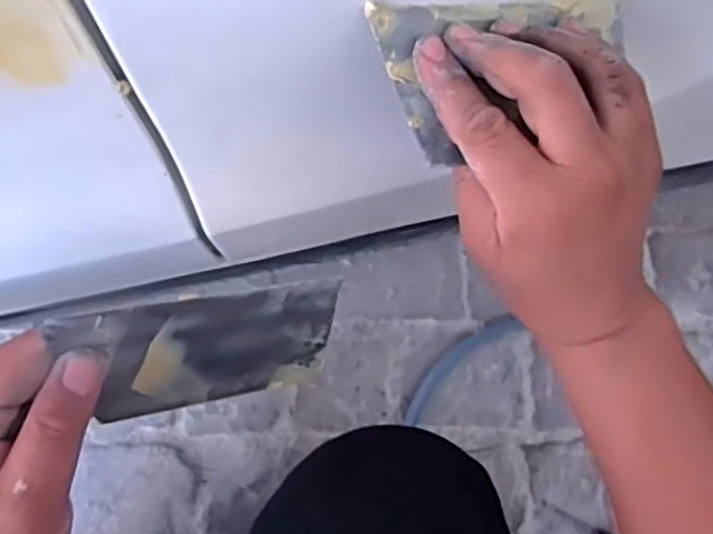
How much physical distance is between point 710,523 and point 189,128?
328mm

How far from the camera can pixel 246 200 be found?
1.514ft

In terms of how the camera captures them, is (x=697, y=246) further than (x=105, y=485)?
Yes

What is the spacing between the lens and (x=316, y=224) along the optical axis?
56.2 cm

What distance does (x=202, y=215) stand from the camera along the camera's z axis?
0.46m

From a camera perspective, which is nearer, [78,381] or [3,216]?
[78,381]

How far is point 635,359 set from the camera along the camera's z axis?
1.103 feet

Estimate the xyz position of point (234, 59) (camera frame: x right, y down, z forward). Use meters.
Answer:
(-0.058, -0.100, 0.336)

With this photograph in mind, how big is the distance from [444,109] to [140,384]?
190mm

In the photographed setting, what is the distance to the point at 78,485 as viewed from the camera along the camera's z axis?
0.83 metres

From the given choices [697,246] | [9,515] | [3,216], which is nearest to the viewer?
[9,515]

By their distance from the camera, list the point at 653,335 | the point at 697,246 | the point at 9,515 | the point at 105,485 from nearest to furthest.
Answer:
the point at 9,515 < the point at 653,335 < the point at 105,485 < the point at 697,246

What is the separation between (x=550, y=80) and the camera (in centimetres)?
28.5

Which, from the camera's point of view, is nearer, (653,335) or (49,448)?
(49,448)

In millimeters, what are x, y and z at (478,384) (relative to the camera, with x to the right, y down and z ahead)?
(153, 148, 874)

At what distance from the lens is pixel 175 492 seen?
0.85 m

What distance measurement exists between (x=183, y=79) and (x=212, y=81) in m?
0.01

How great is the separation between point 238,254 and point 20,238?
6.35 inches

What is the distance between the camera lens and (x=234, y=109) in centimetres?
37.6

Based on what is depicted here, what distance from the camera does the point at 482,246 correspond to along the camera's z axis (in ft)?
1.10

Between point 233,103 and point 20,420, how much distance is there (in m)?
0.19

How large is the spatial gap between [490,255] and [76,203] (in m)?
0.27

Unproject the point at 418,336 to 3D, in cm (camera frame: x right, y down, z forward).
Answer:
(8.2, 9.0, 90.5)
